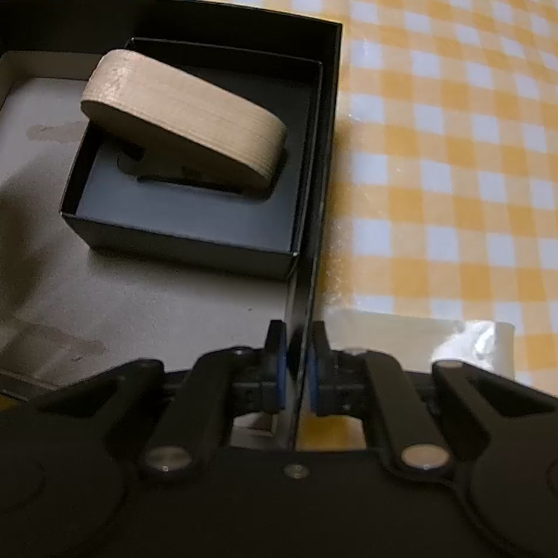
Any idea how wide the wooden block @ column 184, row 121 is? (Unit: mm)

I'd say 32 millimeters.

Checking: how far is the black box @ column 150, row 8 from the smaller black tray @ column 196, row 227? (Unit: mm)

Approximately 105 millimeters.

